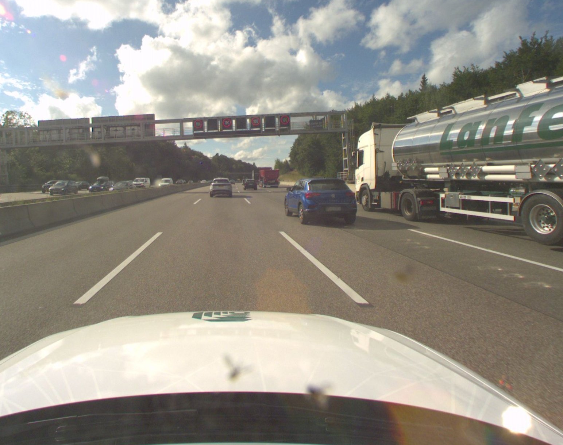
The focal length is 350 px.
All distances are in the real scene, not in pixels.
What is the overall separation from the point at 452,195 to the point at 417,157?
159cm

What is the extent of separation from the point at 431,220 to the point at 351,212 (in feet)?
10.4

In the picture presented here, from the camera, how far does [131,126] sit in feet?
149

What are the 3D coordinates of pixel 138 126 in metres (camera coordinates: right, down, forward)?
(-19.94, -12.99, 45.45)

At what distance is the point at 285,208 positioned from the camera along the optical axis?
18070mm

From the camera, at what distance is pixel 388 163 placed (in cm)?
1463

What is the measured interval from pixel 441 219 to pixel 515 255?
432 cm

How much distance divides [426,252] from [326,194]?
11.0 feet

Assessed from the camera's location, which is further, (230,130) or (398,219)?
(230,130)

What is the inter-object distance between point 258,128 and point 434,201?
120 feet

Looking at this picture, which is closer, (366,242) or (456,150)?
(366,242)

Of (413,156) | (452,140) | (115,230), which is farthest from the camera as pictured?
(413,156)

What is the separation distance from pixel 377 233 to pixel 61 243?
8.21 m

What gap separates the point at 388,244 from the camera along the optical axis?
28.2 feet

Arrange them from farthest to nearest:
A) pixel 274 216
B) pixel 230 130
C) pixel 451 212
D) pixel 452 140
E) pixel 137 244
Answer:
pixel 230 130 > pixel 274 216 > pixel 451 212 > pixel 452 140 > pixel 137 244

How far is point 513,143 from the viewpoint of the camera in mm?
8932

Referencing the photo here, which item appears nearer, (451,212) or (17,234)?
(17,234)

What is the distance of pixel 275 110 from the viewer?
45668 mm

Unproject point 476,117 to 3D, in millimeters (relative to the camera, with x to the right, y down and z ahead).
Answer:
(5053, -2825, 10293)

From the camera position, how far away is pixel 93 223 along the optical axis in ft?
38.4

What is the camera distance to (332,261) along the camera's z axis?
688 centimetres

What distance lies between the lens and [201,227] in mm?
11110

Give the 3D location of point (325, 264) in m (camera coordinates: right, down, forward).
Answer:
(0.69, 0.70, 6.59)
